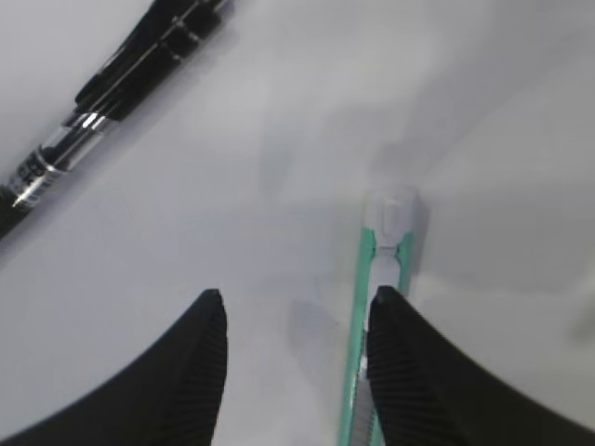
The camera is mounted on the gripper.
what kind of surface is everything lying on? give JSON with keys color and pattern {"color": "white or light grey", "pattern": "plain"}
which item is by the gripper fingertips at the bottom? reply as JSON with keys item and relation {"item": "thin green and greyish stick-like object", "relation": "next to the gripper fingertips"}
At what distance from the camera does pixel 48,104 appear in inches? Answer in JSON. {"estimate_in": 5.6}
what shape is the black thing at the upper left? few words long, thin and pen-like
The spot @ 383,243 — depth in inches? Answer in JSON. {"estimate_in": 5.4}
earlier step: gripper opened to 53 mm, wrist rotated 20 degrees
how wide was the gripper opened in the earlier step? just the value 53 mm
